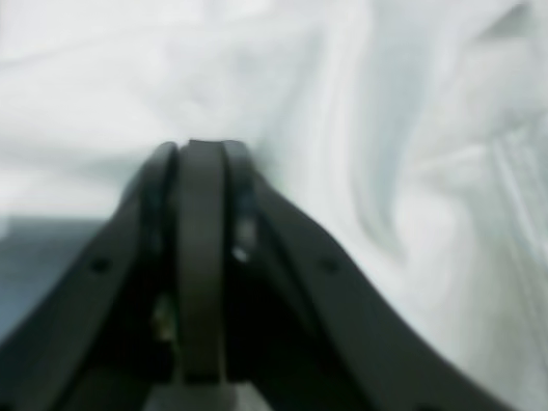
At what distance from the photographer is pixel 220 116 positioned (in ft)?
0.400

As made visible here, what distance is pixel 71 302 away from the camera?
0.246 ft

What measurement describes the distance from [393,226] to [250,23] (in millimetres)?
57

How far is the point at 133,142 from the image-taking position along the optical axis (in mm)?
116

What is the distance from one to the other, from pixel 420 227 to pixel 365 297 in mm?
67

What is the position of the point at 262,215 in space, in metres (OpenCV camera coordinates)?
(-0.002, 0.002, 0.095)

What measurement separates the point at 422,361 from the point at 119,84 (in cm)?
8.0

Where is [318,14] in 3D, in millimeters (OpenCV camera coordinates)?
(9, -42, 125)

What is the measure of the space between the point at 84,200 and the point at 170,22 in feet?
0.135

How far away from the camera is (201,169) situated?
0.330 ft

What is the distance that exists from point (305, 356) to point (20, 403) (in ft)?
0.118

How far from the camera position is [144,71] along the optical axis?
116 millimetres

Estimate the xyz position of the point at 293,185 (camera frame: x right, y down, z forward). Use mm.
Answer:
(4, -4, 126)

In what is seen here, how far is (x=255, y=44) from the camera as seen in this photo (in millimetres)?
122

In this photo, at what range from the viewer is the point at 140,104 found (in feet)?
0.381

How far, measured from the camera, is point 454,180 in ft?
0.466

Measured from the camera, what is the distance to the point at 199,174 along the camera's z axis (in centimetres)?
10.0
